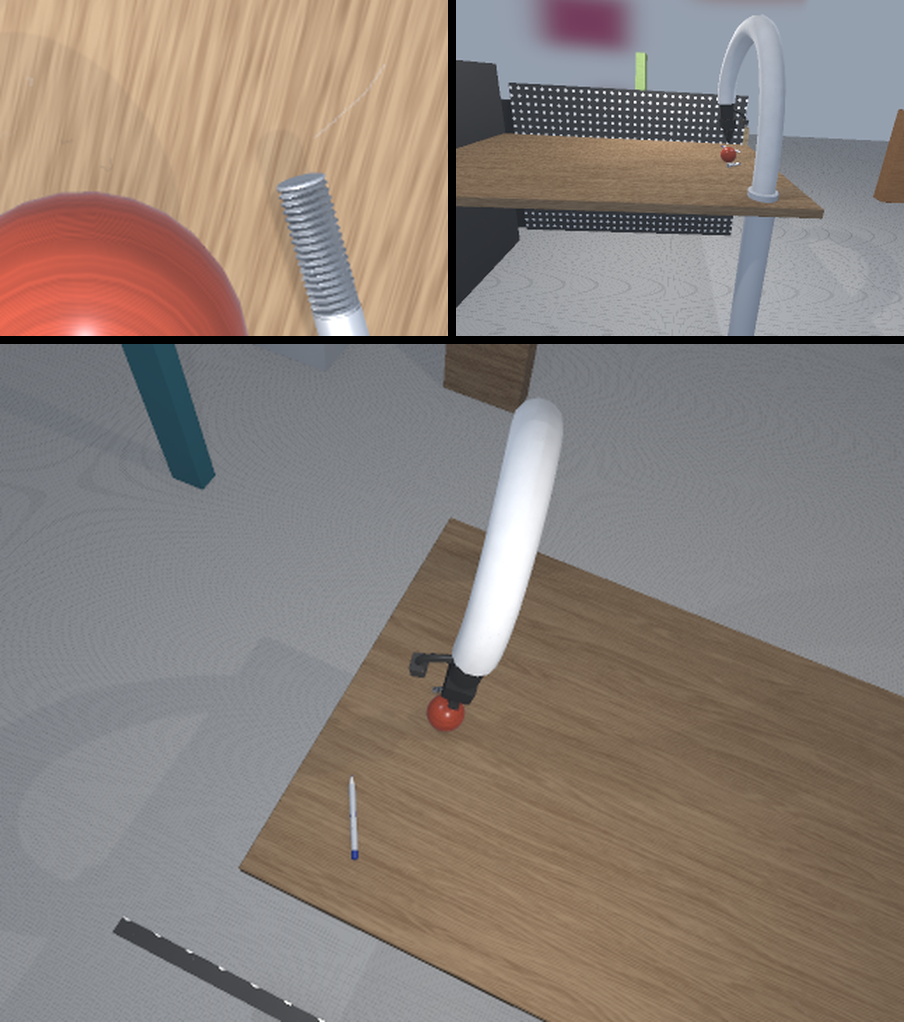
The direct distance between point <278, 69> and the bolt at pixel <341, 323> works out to 63 mm.
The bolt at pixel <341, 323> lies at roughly 155 mm from the camera.
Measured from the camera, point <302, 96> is 164 mm away.
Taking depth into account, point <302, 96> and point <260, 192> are 26 mm apart.
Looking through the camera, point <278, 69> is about 162 mm away.
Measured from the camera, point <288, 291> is 168 mm away.
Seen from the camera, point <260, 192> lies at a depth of 164 mm.
